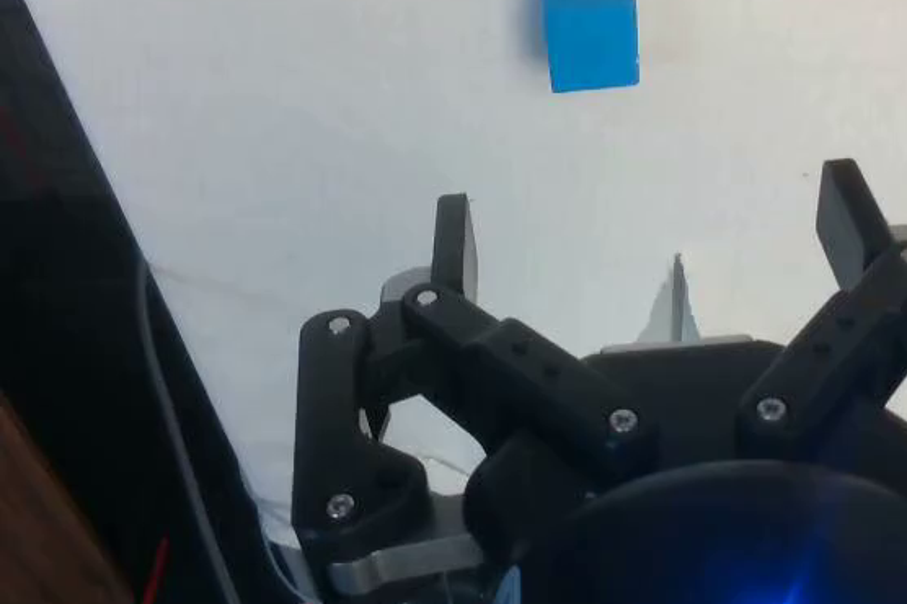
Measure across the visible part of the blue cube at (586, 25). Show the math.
Real size ~ 4.8 cm
Edges: (545, 29), (636, 21)
Size in pixels = sqrt((636 - 545)**2 + (29 - 21)**2) = 91 px
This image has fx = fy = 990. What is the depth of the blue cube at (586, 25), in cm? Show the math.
Depth = focal length * real size / size in pixels = 990 * 4.8 / 91 = 52.2 cm
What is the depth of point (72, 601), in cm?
114.0
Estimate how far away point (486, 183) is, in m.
0.66
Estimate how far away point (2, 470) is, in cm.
96.1
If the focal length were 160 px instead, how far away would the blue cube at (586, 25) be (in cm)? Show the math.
Depth = focal length * real size / size in pixels = 160 * 4.8 / 91 = 8.4 cm
